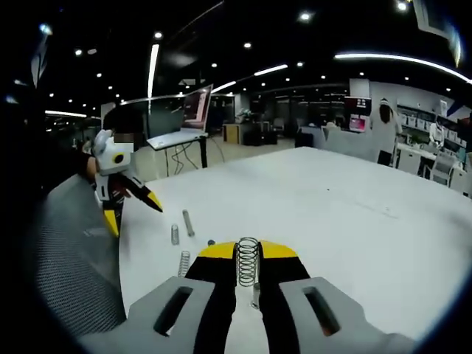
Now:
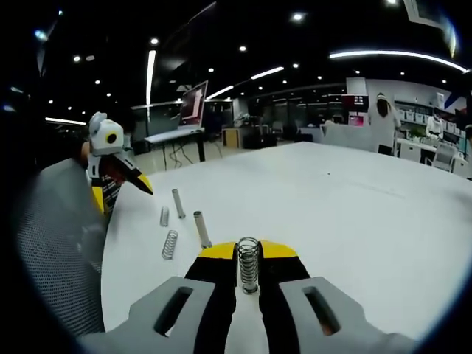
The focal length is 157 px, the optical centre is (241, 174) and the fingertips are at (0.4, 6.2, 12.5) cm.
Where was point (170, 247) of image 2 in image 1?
[184, 266]
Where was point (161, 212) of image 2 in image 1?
[171, 230]
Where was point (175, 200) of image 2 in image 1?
[185, 220]
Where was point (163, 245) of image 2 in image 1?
[178, 266]
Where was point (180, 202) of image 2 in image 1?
[189, 221]
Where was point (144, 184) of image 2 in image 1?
[153, 203]
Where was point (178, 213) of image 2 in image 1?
[188, 231]
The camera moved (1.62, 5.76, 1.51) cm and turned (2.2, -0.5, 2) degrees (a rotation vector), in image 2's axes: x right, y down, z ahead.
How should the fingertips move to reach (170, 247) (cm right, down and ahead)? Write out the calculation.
Same point in image 1: (184, 266)
Lens distortion: too large to triangulate
Depth by eye: about 19.9 cm
Right of the camera: about -10.7 cm
Down from the camera: about 10.8 cm
Offset = (right, down, depth) - fingertips = (-10.7, 10.8, 19.9) - (0.4, 6.2, 12.5) = (-11.1, 4.6, 7.4) cm
Between the fingers? no
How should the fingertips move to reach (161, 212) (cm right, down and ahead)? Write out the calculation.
Same point in image 1: (171, 230)
Lens distortion: too large to triangulate
Depth by eye: about 29.1 cm
Right of the camera: about -16.9 cm
Down from the camera: about 7.9 cm
Offset = (right, down, depth) - fingertips = (-16.9, 7.9, 29.1) - (0.4, 6.2, 12.5) = (-17.3, 1.7, 16.6) cm
Between the fingers? no
